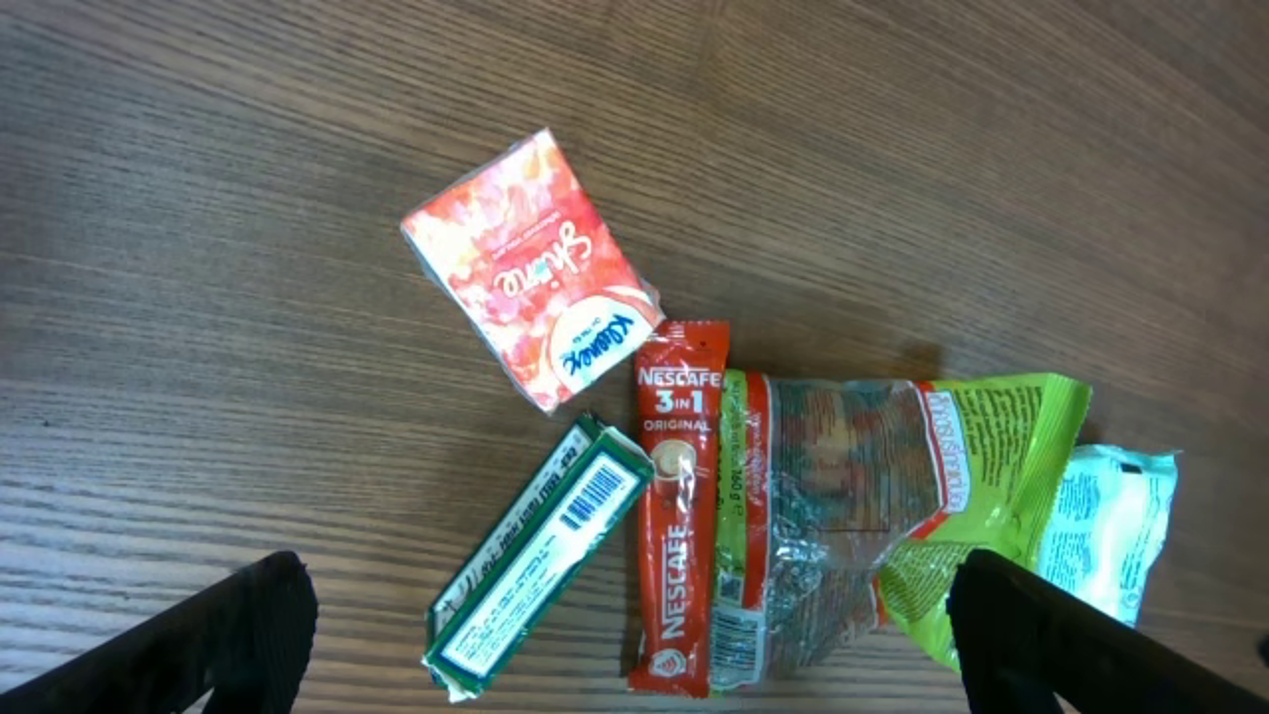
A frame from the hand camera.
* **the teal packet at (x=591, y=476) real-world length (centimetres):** 10
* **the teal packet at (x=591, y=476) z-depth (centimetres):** 21
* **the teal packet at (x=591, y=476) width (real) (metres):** 0.03
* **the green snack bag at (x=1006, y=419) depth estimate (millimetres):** 259
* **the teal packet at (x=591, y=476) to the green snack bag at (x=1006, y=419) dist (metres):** 0.17
